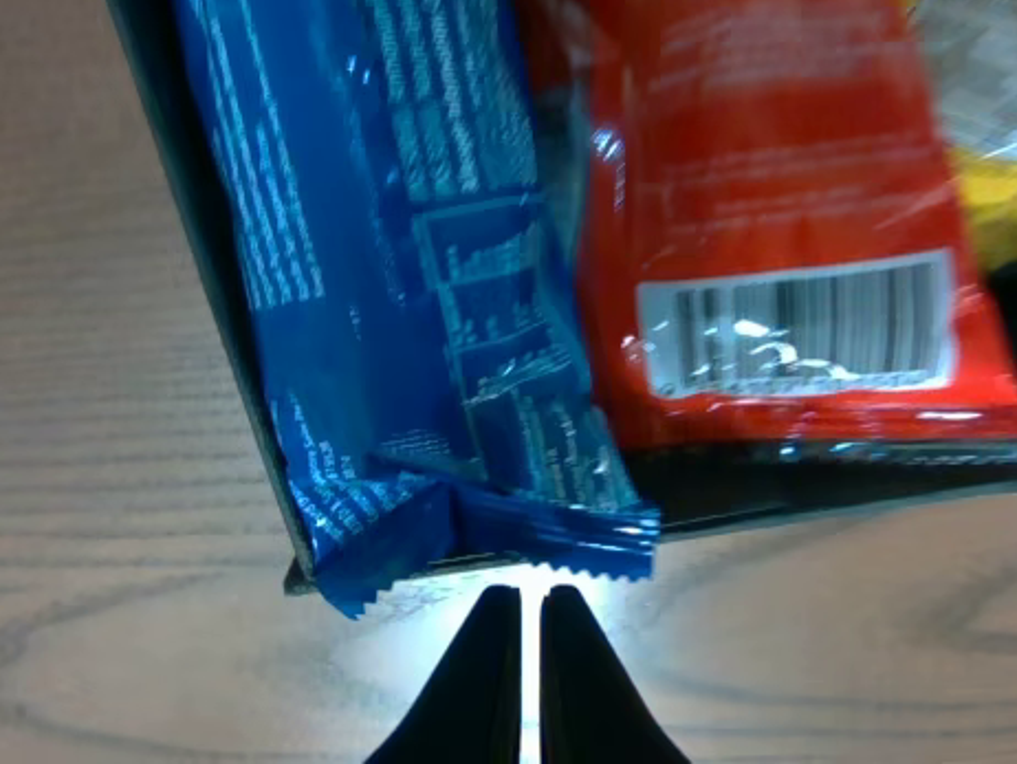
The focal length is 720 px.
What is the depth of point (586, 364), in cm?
9.9
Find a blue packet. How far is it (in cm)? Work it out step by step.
Position in the image: (366, 368)
Opposite edges: (255, 315), (554, 234)
Span in pixels = sqrt((554 - 255)^2 + (315 - 234)^2) = 310 px
Actual span ≈ 4.0 cm
Depth = focal length * actual span / span in pixels = 720 * 4.0 / 310 = 9.3 cm
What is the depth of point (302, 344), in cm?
9.1
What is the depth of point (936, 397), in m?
0.10
